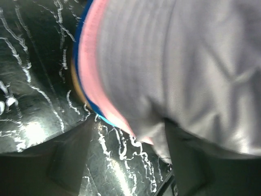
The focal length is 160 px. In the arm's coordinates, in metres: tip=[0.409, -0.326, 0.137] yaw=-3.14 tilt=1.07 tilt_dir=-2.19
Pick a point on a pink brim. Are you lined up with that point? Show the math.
Pink brim: at (92, 74)
Where the gripper would land if it went straight down: (129, 120)
Error right in the picture ~ -0.027 m
Error up in the picture ~ 0.042 m
Picture right, in the arm's axes = (cos(yaw), sin(yaw)) = (cos(-3.14), sin(-3.14)) = (-1.000, -0.002)
Picture up, in the arm's axes = (-sin(yaw), cos(yaw)) = (0.002, -1.000)
Move = error right * picture right + error up * picture up = -0.027 * (-1.000, -0.002) + 0.042 * (0.002, -1.000) = (0.027, -0.042) m
Target = tip + move = (0.409, -0.326) + (0.027, -0.042) = (0.436, -0.368) m
Distance to move = sqrt(0.027**2 + (-0.042)**2) = 0.050 m
Lined up (within 0.02 m)? 0.050 >= 0.02, so no
